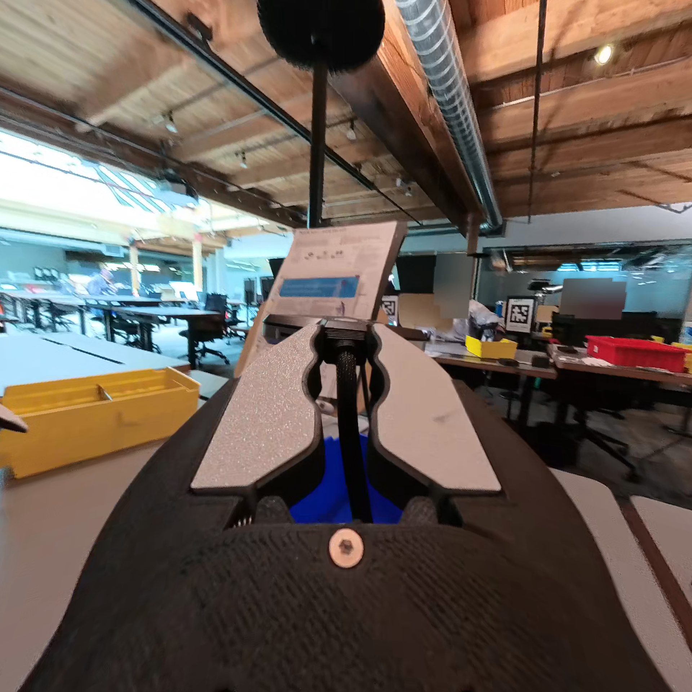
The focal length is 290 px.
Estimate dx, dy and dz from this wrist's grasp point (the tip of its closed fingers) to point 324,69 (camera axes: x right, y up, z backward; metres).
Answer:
(-0.071, 0.913, -0.823)

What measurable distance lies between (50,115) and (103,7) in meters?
2.333

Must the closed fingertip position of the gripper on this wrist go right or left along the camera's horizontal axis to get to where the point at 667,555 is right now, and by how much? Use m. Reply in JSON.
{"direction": "right", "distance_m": 0.411}

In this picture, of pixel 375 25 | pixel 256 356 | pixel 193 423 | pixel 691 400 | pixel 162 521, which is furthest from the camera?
pixel 691 400

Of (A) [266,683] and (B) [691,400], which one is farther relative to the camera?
(B) [691,400]

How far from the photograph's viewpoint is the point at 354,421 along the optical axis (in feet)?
0.383

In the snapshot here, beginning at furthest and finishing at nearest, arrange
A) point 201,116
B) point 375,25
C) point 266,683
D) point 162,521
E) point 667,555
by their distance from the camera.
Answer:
1. point 201,116
2. point 375,25
3. point 667,555
4. point 162,521
5. point 266,683

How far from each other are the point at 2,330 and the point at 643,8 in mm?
5438

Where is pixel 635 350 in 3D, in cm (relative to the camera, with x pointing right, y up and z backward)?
(131.7, -2.0, -131.9)

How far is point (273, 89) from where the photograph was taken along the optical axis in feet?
11.406

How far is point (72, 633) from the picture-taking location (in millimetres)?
44

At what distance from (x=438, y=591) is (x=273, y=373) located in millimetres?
70

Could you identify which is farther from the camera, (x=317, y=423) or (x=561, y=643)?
(x=317, y=423)

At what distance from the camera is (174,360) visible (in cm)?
113.7

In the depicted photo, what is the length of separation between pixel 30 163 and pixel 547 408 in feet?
23.923

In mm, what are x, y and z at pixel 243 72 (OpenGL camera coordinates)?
(-1147, 3046, -3235)

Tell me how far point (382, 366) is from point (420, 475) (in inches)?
1.61

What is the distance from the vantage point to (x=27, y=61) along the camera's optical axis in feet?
10.640

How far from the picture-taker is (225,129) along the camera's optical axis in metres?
4.356

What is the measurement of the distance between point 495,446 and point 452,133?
368.7 centimetres

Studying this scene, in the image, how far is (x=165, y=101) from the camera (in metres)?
3.838

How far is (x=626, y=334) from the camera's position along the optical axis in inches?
80.37

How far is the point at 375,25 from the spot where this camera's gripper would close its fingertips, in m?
1.293

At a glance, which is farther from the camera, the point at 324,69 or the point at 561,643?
the point at 324,69

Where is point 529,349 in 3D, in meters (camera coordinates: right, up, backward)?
(1.529, -0.026, -2.422)

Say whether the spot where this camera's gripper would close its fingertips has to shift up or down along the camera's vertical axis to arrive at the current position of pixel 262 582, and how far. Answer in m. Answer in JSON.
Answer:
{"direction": "down", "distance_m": 0.045}

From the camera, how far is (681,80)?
2.826 m
